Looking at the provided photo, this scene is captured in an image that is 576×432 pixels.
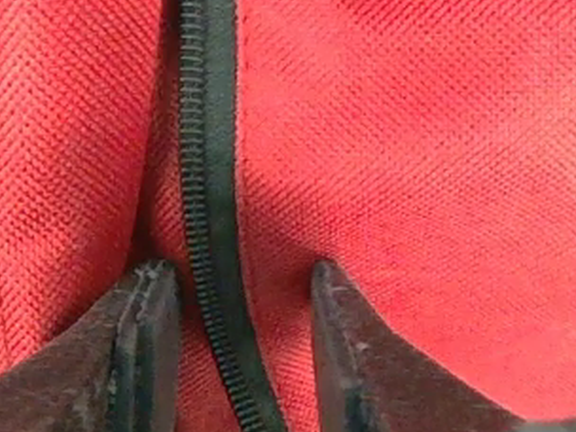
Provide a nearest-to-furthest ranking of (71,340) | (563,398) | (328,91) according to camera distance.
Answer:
(71,340) → (328,91) → (563,398)

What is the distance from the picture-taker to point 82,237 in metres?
0.131

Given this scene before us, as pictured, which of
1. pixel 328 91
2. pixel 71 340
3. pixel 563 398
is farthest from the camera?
pixel 563 398

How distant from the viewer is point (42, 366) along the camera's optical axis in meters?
0.095

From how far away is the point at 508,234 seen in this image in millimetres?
145

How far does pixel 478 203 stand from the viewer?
0.463 feet

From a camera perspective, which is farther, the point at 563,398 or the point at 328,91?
the point at 563,398

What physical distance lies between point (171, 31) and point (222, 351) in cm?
5.7

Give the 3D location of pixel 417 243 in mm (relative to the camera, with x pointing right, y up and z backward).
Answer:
(22, -5, -144)

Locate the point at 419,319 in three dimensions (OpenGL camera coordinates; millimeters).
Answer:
(24, -19, -153)

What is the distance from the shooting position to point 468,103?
135 millimetres

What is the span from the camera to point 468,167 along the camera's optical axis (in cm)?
13.8

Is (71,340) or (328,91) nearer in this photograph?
(71,340)

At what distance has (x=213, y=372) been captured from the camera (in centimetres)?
15.0

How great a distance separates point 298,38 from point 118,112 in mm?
30

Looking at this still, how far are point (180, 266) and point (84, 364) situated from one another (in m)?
0.047

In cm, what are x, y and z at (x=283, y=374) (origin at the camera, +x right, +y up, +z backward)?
(-0.1, -2.9, -15.4)

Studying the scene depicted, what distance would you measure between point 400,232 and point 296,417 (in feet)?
0.140

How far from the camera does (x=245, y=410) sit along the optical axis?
15.2 centimetres

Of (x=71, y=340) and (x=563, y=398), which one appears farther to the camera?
(x=563, y=398)

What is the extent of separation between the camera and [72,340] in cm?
10.3

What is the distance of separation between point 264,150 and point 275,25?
0.020 metres

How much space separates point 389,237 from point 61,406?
7.4cm
